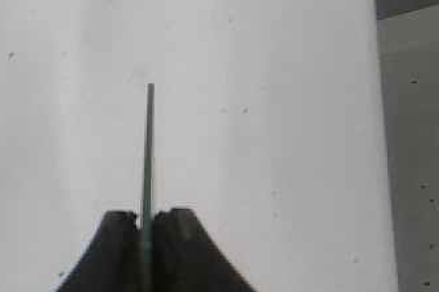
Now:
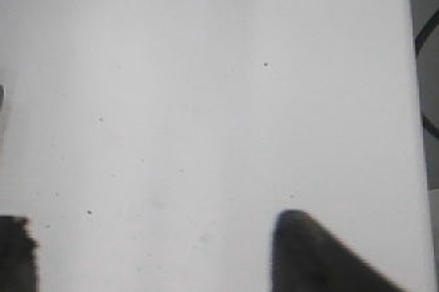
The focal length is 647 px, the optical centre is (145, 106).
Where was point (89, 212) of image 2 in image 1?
[11, 54]
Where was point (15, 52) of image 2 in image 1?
out of view
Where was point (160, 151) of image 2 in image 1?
out of view
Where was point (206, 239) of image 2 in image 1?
[142, 75]
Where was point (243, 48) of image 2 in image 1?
out of view
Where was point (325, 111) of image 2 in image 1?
out of view
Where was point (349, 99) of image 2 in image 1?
out of view
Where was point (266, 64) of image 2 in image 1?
out of view
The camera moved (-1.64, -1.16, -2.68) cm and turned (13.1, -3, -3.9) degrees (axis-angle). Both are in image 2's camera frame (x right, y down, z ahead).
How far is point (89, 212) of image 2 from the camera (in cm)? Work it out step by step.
In image 1: (11, 54)
Lens distortion: small
With the camera's turn undone = (11, 54) rotated by (-13.1, 3, 3.9) degrees = (44, 195)
Shift in x = 44 - 89 = -45 px
Pixels from centre = 44 - 145 = -101 px
Depth = (focal length · move right - pixels from centre · move ahead) / shift = (647 · (-1.64) - (-101) · (-2.68)) / (-45) = (-1061.08 - 270.68) / (-45) = -1331.76 / (-45) = 29.6 cm
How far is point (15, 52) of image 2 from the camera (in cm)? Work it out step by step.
In image 1: out of view, so can't triangulate
Depth by eye ≈ 33.6 cm
